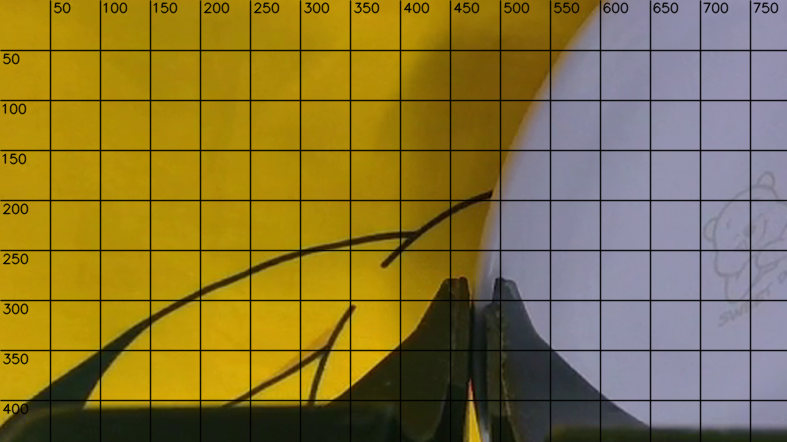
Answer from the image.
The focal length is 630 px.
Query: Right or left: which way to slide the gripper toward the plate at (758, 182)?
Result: right
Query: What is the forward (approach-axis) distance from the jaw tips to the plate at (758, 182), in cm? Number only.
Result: 4.2
